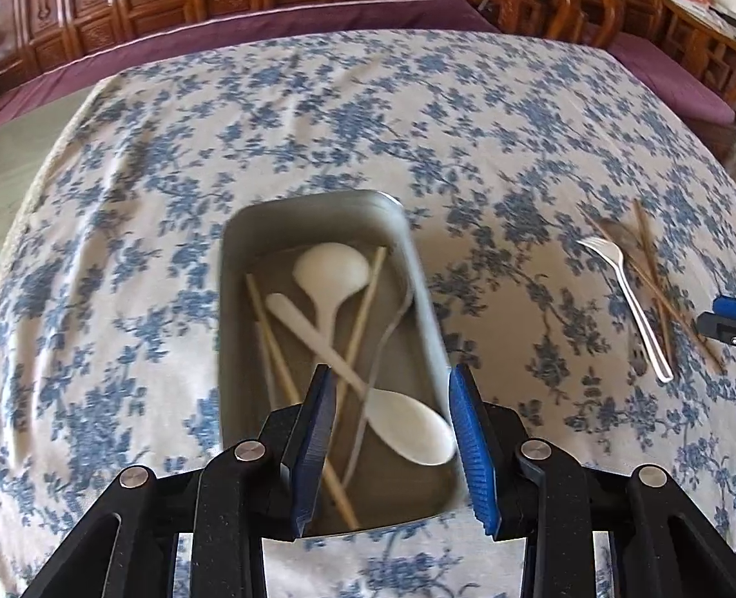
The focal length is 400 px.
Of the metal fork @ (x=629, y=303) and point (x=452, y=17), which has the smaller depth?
The metal fork @ (x=629, y=303).
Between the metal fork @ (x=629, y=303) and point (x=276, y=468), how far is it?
0.300 meters.
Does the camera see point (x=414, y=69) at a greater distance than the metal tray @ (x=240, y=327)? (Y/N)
Y.
